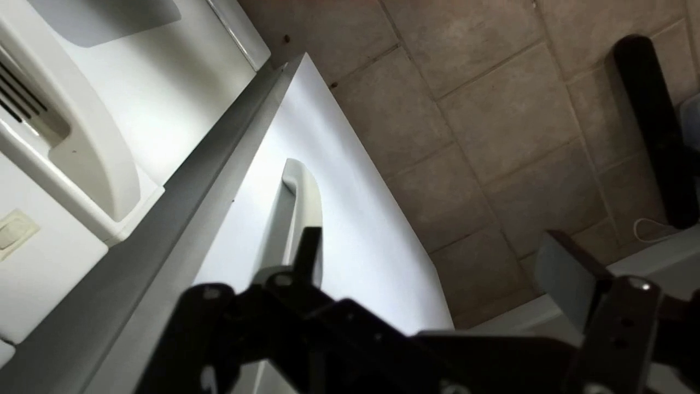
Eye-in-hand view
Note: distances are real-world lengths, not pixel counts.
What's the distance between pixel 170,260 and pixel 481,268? I'd say 113.8 cm.
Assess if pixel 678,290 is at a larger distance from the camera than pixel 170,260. Yes.
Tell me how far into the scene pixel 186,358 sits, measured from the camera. About 8.6 cm.
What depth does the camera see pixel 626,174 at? 112.7 cm.
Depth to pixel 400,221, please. It's 96.5 cm away.
